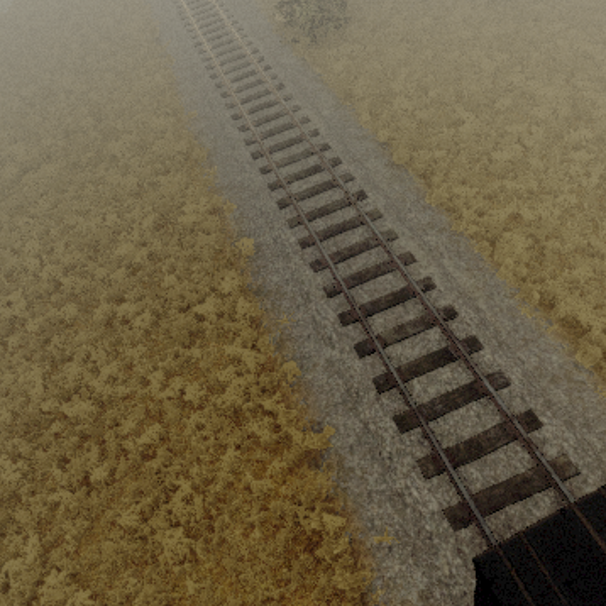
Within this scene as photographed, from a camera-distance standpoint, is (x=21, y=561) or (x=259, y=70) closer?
(x=21, y=561)

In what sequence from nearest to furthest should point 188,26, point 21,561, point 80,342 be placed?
point 21,561 < point 80,342 < point 188,26

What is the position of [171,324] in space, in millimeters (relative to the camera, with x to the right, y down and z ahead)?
(-3669, 530, 15066)

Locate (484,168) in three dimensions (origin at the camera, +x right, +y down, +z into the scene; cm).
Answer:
(560, -421, 1659)

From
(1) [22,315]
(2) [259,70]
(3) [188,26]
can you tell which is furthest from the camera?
(3) [188,26]

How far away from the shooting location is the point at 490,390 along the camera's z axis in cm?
1122

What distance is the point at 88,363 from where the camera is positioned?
14.7 m

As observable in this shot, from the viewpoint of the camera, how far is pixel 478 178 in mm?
15804

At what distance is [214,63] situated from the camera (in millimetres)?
23508

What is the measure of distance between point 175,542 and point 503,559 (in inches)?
300

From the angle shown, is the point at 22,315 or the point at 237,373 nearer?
the point at 237,373

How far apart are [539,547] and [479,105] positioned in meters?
16.5

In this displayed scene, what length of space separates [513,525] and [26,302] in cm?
1465

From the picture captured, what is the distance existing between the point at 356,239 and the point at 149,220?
7.27 metres

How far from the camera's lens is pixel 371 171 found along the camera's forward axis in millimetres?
16845

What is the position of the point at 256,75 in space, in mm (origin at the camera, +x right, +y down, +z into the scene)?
(-1998, -9718, 22122)

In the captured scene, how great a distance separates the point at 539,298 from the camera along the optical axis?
12610 mm

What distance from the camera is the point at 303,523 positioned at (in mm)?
10821

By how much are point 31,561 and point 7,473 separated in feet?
7.02

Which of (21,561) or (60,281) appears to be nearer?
(21,561)

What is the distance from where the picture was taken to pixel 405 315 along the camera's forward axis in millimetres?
13031

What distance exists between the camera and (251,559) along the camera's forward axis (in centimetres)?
1108
